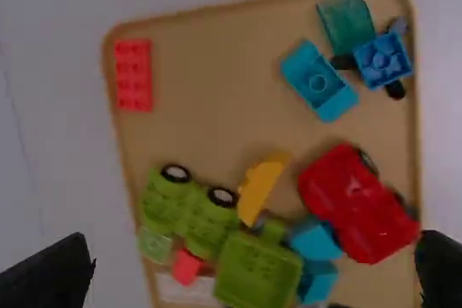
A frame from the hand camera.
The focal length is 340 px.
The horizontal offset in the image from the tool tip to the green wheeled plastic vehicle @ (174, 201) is 7cm left.
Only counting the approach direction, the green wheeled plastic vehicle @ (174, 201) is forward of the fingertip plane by 18cm.
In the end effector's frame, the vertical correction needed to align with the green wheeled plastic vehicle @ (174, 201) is 12cm down.
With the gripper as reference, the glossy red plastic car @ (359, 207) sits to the right.
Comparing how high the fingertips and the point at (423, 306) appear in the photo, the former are higher.
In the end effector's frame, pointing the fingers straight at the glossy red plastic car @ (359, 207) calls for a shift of 8cm right and 10cm down.
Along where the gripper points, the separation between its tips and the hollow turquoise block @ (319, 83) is 18cm.
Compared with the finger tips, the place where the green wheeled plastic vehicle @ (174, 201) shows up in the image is higher.
